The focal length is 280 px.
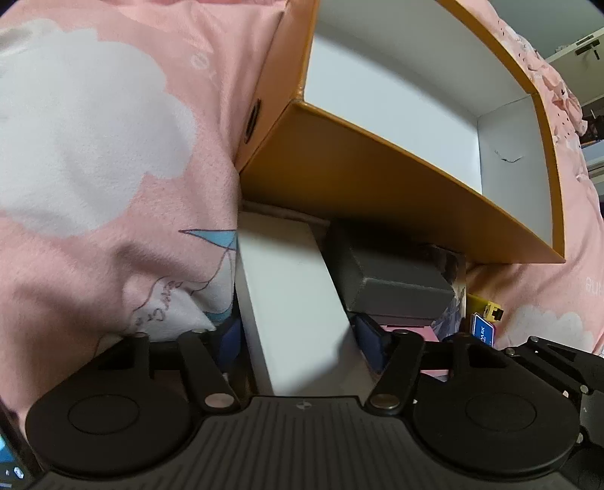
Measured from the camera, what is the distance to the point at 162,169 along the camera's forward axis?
9.1cm

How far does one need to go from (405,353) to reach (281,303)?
6.4cm

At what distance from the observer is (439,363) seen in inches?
3.54

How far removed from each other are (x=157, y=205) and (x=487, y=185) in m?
0.340

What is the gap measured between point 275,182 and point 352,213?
0.183ft

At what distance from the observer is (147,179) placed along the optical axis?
8.5 centimetres

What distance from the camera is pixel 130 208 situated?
7.8 cm

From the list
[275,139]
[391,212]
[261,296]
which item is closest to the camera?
[275,139]

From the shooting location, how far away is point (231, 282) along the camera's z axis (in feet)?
0.429

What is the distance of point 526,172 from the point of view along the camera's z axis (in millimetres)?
230

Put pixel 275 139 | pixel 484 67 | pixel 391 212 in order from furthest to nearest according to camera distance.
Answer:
pixel 484 67 → pixel 391 212 → pixel 275 139

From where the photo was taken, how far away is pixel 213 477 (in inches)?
1.39

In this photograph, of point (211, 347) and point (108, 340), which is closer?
point (108, 340)

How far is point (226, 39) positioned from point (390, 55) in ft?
0.619

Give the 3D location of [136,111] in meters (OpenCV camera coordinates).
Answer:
(-0.063, -0.053, 0.082)

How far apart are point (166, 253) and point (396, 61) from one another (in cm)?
30.6

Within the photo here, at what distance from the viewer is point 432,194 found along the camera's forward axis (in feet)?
0.394

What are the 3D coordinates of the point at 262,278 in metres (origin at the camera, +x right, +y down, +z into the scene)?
(-0.020, 0.012, 0.136)

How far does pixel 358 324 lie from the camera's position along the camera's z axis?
136mm

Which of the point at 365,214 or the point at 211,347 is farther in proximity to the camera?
the point at 365,214

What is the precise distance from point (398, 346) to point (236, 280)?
0.083m

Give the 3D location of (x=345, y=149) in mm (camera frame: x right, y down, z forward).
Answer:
(15, -37, 95)
